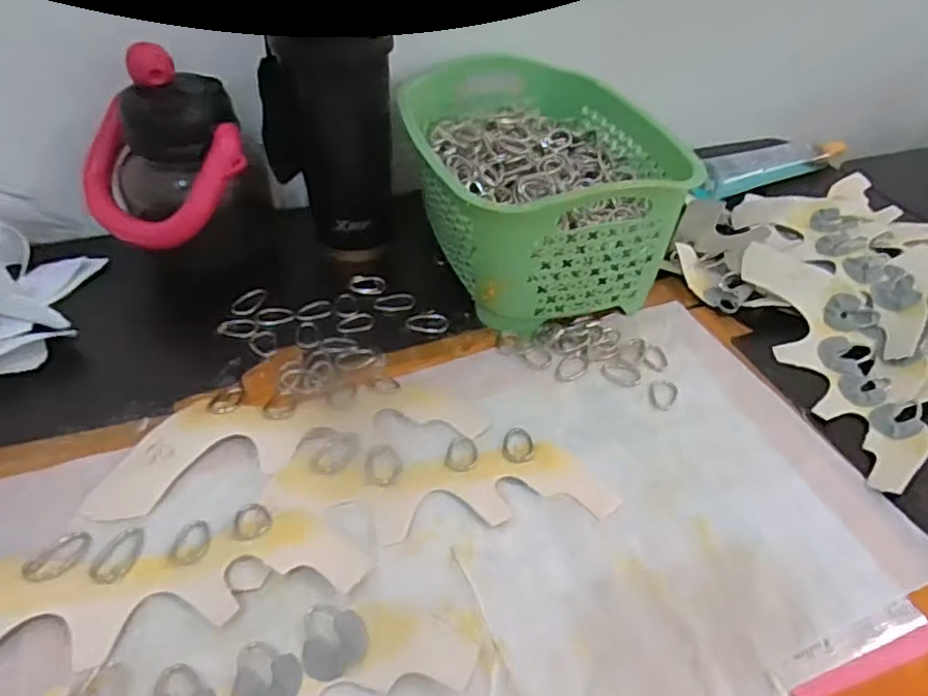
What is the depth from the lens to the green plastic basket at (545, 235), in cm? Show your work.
Edges: (419, 177), (706, 177)
True size parallel to the image plane ≈ 24.5 cm
Size in pixels = 706 - 419 = 287 px
Focal length ≈ 680 px
Distance from the camera = focal length × true size / size in pixels = 680 × 24.5 / 287 = 58.0 cm
